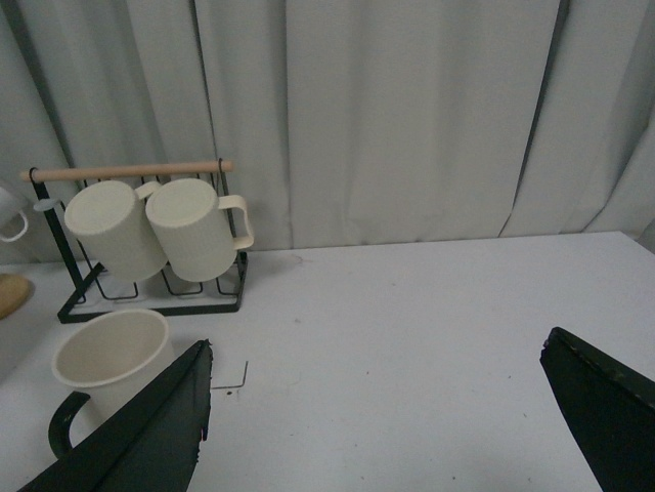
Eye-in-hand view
- depth to pixel (x=437, y=92): 20 inches.
- more distant: pixel (x=601, y=45) or pixel (x=140, y=442): Pixel (x=601, y=45).
- more distant of pixel (x=637, y=437) / pixel (x=151, y=269): Pixel (x=151, y=269).
- pixel (x=85, y=146) z distance from camera: 21 inches.
- distance between pixel (x=107, y=172) and pixel (x=601, y=45): 24 inches.
- pixel (x=107, y=172) camera range: 19 inches.
- spatial distance pixel (x=151, y=269) to pixel (x=140, y=442): 18 inches.
